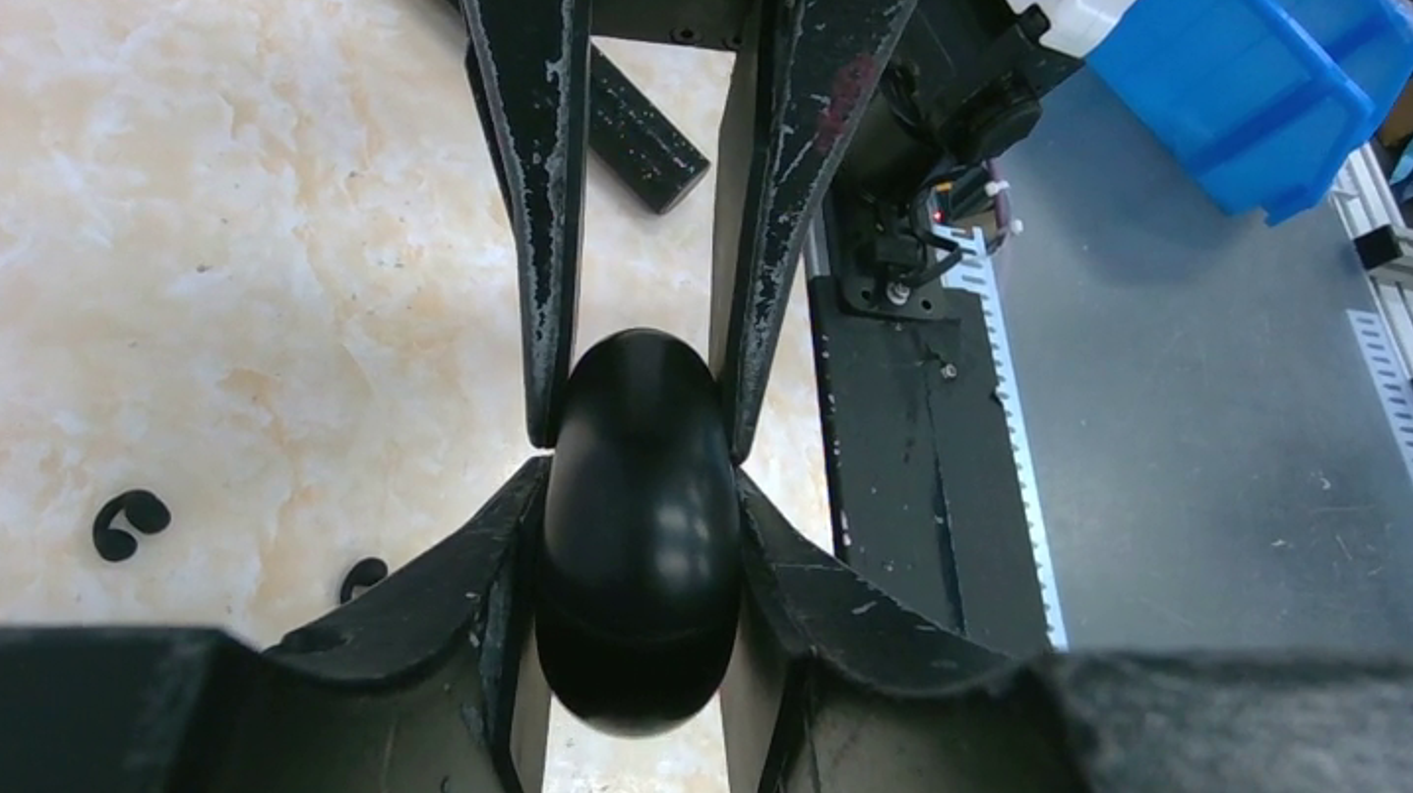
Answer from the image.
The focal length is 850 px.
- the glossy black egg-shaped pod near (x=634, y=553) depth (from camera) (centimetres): 10.1
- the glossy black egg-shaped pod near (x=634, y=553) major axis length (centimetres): 5.8
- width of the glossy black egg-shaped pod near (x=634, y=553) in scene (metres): 0.025
